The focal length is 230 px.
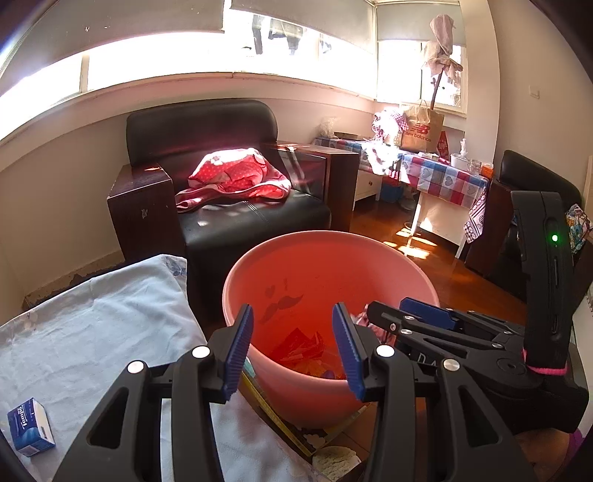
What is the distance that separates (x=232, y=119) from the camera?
3.273ft

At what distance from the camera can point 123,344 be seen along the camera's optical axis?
7.29 inches

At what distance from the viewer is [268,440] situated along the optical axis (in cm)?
12.6

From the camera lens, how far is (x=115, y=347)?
0.589ft

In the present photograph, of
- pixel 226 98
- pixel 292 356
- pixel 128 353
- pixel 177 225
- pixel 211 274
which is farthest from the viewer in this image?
pixel 226 98

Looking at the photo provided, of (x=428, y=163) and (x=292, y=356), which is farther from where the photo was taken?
(x=428, y=163)

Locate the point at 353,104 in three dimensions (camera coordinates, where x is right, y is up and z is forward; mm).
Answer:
(528, 1322, 1700)

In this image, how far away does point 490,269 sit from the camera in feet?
3.154

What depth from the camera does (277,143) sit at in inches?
44.52

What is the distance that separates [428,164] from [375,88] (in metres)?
1.384

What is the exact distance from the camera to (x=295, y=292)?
350 mm

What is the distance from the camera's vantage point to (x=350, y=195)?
94.2 cm

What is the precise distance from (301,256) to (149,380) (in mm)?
273

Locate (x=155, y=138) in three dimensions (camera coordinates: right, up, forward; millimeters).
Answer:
(-627, 514, 800)

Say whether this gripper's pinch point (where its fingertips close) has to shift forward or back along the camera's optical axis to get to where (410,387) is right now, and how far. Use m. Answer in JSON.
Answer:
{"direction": "back", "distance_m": 0.075}

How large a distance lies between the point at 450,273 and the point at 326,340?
1.079 metres

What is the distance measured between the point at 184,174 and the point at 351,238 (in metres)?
0.842

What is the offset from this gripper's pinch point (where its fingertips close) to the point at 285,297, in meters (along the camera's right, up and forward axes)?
(-0.013, -0.035, 0.214)

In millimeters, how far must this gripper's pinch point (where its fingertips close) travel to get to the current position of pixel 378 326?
75

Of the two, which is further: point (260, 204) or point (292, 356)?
point (260, 204)

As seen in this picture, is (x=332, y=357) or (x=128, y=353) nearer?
(x=128, y=353)

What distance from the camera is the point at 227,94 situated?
103.3 centimetres

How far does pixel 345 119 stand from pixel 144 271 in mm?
2032

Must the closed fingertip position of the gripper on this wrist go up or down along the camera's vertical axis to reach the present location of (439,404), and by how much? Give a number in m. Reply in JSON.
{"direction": "down", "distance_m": 0.016}

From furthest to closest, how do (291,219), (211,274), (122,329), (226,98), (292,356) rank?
(226,98)
(291,219)
(211,274)
(292,356)
(122,329)

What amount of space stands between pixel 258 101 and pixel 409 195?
4.896ft

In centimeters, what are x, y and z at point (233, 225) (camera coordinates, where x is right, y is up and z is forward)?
(-19.1, 8.3, 69.4)
